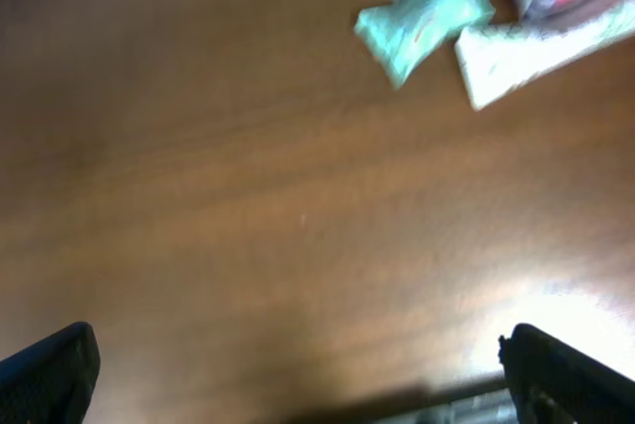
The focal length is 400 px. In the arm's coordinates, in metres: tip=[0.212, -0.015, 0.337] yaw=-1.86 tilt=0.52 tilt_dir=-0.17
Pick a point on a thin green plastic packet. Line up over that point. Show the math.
Thin green plastic packet: pixel (405, 27)
Going straight down, the gripper lands at: (318, 258)
Error right in the picture ≈ 0.090 m
Error up in the picture ≈ 0.243 m
Picture right, in the arm's axes = (cos(yaw), sin(yaw)) = (cos(-1.86), sin(-1.86)) = (-0.285, -0.958)
Picture up, in the arm's axes = (-sin(yaw), cos(yaw)) = (0.958, -0.285)
Move = error right * picture right + error up * picture up = 0.090 * (-0.285, -0.958) + 0.243 * (0.958, -0.285) = (0.207, -0.155) m
New position = tip + move = (0.212, -0.015) + (0.207, -0.155) = (0.419, -0.170) m
Length of the move = sqrt(0.207^2 + (-0.155)^2) = 0.259 m
Already lined up (within 0.02 m)? 0.259 >= 0.02, so no
